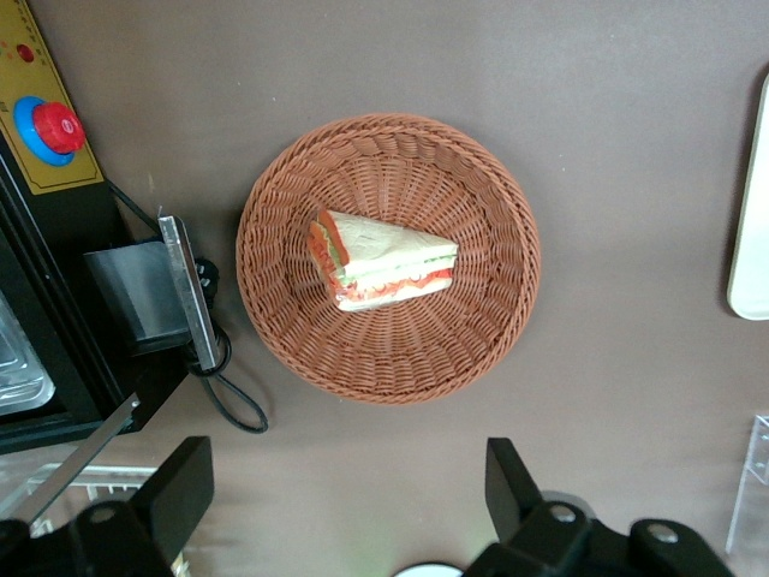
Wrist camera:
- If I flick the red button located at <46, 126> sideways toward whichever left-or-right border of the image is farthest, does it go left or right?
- Right
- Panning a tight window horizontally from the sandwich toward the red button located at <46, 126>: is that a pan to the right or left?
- Left
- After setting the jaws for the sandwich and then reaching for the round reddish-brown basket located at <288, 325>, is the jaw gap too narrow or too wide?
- Too narrow
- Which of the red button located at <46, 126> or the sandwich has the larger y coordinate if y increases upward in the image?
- The red button
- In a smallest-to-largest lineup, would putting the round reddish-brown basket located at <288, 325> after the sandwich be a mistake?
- No
